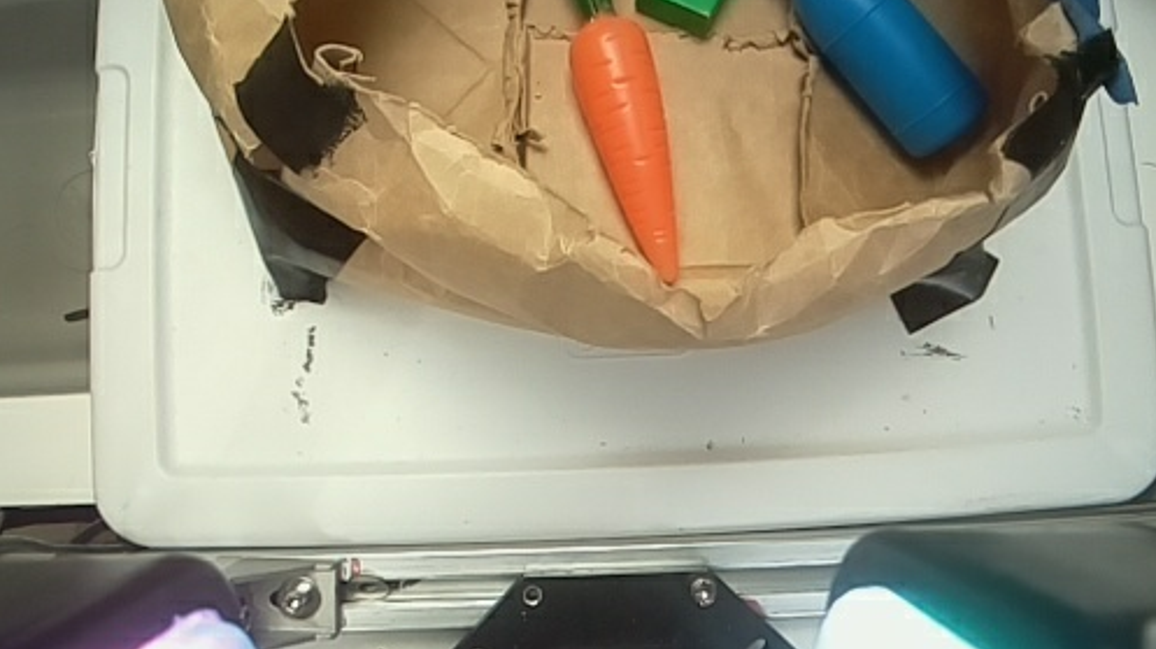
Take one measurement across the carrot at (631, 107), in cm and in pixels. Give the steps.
True size: about 2.9 cm
Opposite edges: (582, 120), (661, 100)
Size in the image = sqrt((661 - 582)^2 + (120 - 100)^2) = 81 px
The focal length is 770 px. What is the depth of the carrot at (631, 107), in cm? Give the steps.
Depth = focal length * true size / size in the image = 770 * 2.9 / 81 = 27.6 cm
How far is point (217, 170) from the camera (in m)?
0.306
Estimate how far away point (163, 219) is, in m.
0.305
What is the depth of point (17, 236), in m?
0.351
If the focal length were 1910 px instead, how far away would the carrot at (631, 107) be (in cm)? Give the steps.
Depth = focal length * true size / size in the image = 1910 * 2.9 / 81 = 68.4 cm
